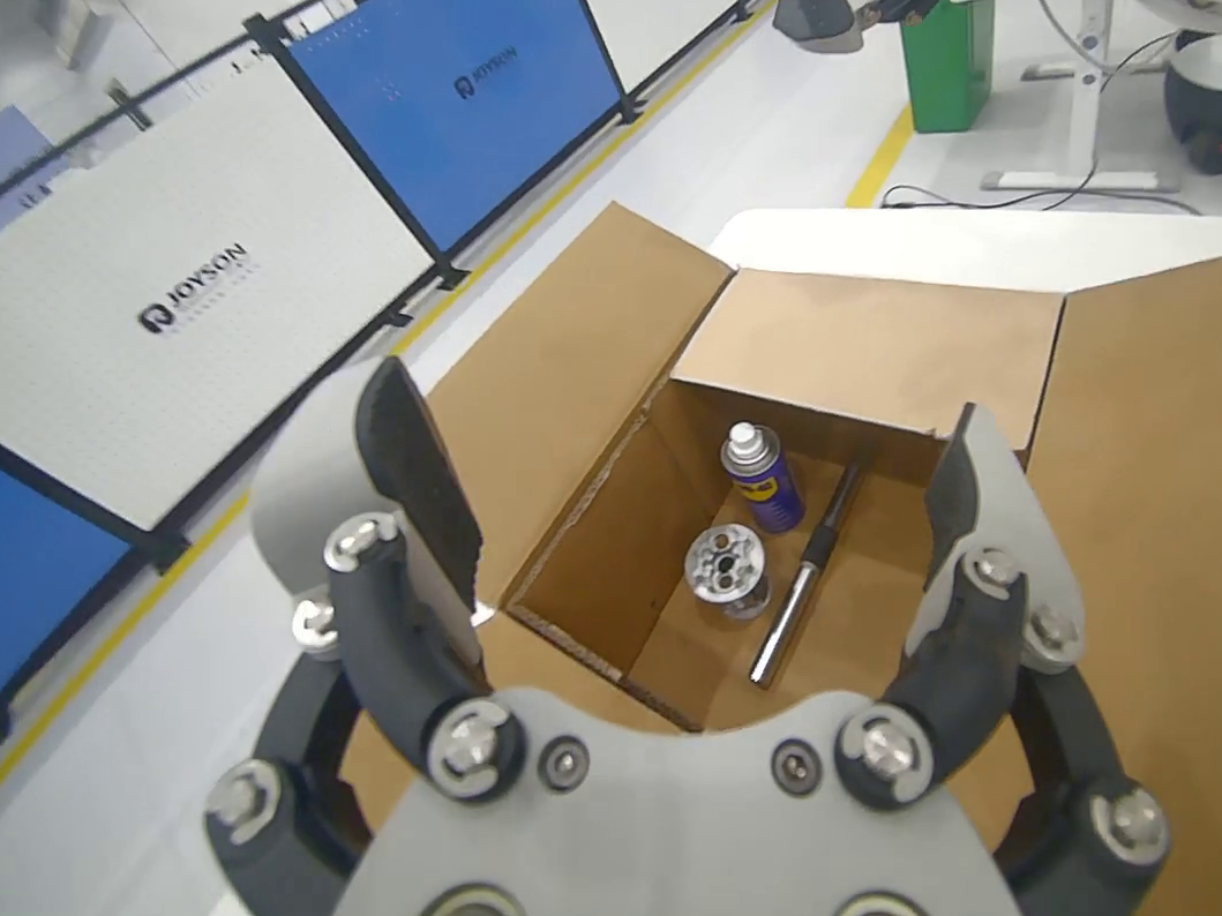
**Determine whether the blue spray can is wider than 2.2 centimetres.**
Yes

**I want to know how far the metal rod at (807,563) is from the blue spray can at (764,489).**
Looks like 6.7 centimetres.

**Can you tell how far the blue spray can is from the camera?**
Depth: 39.9 centimetres.

